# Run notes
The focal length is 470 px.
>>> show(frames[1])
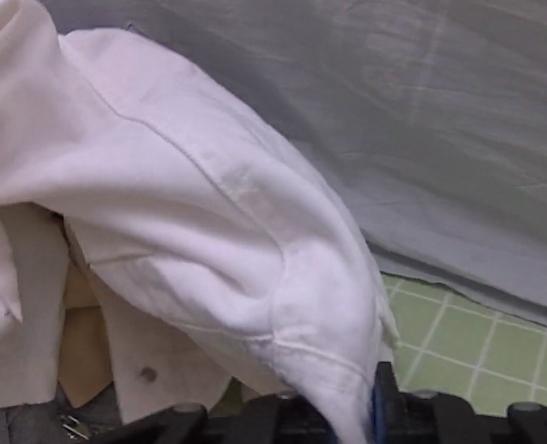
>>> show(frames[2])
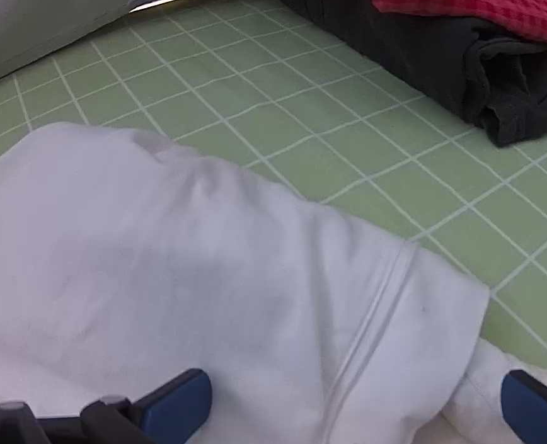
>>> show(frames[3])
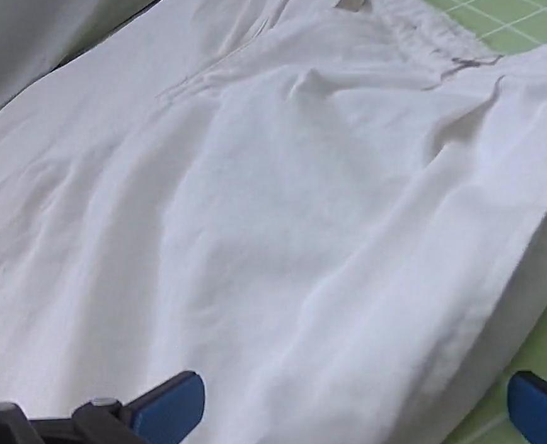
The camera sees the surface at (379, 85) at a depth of 9 in.
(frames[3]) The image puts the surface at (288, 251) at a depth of 8 in.
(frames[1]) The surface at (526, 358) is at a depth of 10 in.
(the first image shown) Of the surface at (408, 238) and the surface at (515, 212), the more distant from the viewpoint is the surface at (408, 238).
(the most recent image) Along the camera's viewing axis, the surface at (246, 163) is 9 in out.
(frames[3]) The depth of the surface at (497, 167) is 6 in.
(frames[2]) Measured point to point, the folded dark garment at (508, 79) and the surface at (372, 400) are 10 in apart.
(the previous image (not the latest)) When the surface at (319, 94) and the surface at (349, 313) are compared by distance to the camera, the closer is the surface at (349, 313).
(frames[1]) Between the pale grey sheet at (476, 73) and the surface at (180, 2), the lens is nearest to the pale grey sheet at (476, 73).
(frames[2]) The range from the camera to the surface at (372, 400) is 5 in.
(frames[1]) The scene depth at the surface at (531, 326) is 11 in.
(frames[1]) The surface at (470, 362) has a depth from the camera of 10 in.
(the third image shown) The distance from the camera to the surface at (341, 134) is 8 in.
